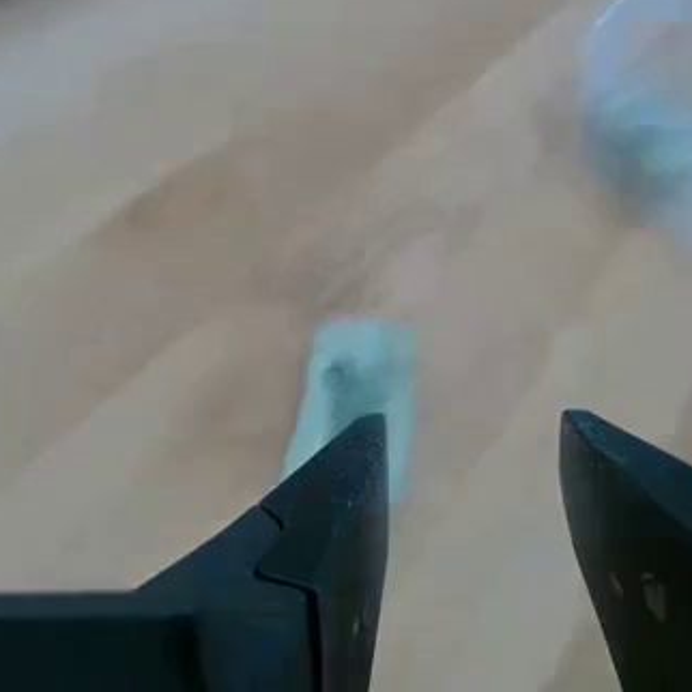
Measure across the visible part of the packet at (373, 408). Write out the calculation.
Actual span: about 3.4 cm
Edge pixels: (304, 392), (415, 418)
Apparent span = sqrt((415 - 304)^2 + (418 - 392)^2) = 114 px
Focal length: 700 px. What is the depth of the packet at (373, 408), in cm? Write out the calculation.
Depth = focal length * actual span / apparent span = 700 * 3.4 / 114 = 20.9 cm
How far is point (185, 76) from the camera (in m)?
0.266
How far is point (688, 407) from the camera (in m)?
0.235
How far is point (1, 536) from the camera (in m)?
0.170
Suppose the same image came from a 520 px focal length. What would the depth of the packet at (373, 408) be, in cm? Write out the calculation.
Depth = focal length * actual span / apparent span = 520 * 3.4 / 114 = 15.5 cm
